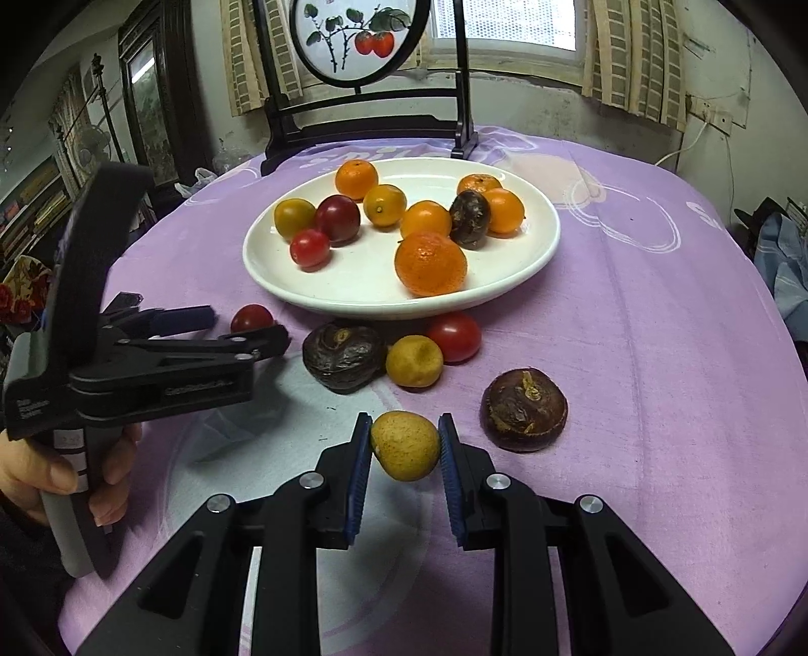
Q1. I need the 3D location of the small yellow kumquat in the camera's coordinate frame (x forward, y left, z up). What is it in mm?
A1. (105, 0, -35)

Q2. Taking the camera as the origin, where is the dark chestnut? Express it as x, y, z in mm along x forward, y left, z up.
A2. (153, 30, -6)

